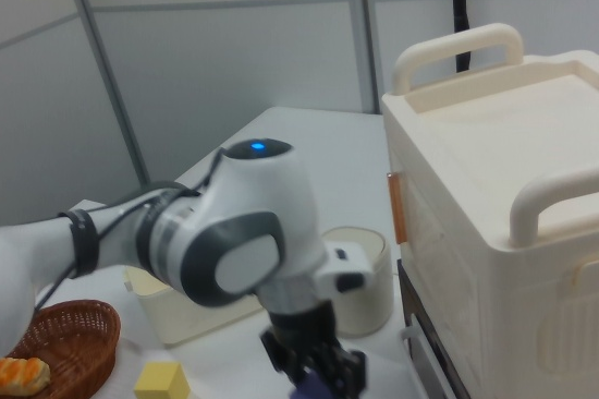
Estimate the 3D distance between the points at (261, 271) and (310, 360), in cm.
17.7
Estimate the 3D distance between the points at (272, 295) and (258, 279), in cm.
7.3
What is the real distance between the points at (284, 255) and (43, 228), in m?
0.233
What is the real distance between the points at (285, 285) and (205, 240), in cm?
12.2
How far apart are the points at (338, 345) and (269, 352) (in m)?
0.105
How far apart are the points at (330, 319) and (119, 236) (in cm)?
24.6
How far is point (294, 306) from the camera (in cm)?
69.1
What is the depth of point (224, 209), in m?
0.612
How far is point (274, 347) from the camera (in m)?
0.803
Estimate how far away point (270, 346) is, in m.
0.805
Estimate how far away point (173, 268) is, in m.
0.608
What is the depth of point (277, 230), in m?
0.631
